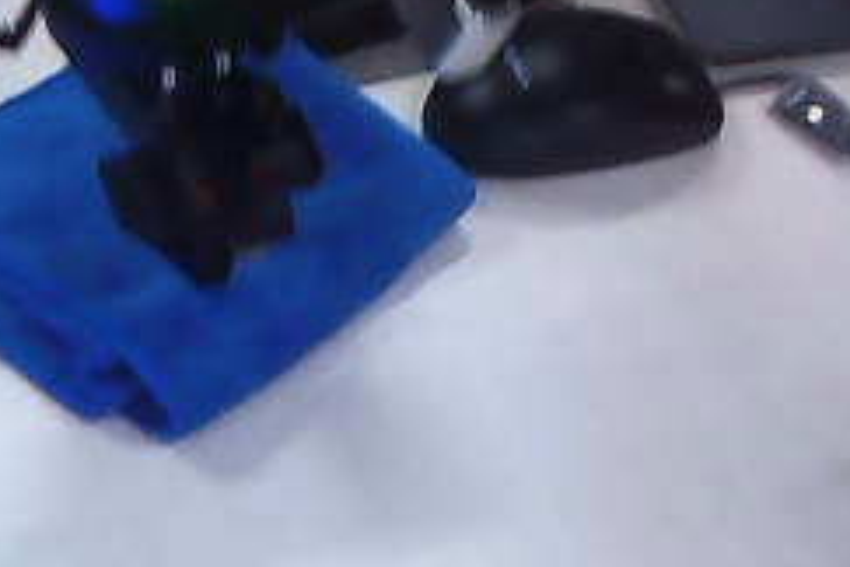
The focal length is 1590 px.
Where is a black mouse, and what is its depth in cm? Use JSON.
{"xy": [589, 92], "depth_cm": 57.1}
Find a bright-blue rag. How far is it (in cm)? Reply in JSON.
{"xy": [5, 243], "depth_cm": 53.5}
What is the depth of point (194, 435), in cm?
51.9
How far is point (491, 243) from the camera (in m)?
0.572
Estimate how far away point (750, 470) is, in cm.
52.3
